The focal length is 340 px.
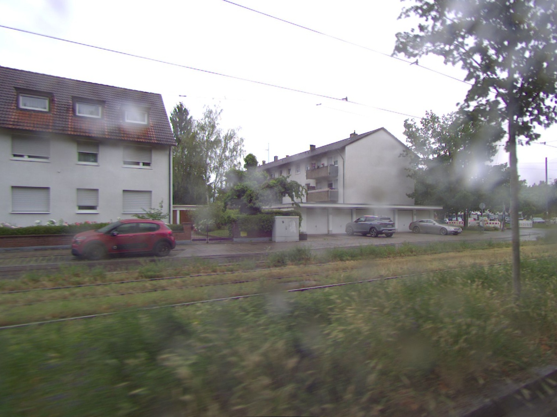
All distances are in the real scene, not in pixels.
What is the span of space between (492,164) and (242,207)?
28.7 m

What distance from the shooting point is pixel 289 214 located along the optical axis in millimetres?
21611

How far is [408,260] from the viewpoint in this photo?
1067cm

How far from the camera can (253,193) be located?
72.3ft

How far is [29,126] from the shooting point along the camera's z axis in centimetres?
1919

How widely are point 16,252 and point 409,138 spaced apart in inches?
1530

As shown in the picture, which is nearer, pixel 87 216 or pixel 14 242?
pixel 14 242

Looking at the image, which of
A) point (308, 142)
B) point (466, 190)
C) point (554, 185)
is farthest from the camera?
point (554, 185)

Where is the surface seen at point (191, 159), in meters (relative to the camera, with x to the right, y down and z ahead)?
(-10.44, -5.68, 41.49)

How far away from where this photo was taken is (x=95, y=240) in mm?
13654

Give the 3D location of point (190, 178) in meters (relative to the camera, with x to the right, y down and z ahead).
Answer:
(-10.41, -3.41, 40.86)

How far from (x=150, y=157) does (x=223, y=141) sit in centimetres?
1834

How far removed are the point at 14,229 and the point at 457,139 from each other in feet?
121

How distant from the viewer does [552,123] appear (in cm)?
460

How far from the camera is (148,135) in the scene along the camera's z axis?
22.6m

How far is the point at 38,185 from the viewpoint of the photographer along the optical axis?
19844mm

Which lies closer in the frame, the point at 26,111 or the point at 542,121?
the point at 542,121

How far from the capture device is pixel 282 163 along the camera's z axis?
5066 cm

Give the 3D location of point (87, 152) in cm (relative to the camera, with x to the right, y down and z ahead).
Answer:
(-1185, -333, 2140)

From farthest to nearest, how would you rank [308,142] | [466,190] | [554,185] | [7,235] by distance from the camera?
[554,185] → [308,142] → [466,190] → [7,235]

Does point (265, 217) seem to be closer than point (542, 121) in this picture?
No

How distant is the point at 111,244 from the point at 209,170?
91.1 ft

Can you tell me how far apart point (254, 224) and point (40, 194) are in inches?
488
